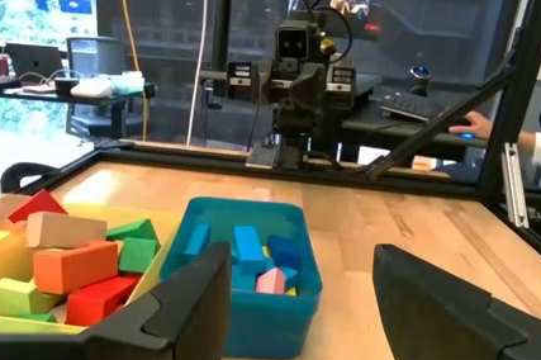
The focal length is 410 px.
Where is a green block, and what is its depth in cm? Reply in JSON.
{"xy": [138, 252], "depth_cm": 36.9}
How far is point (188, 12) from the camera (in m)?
2.874
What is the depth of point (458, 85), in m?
2.830
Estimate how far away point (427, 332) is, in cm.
7.7
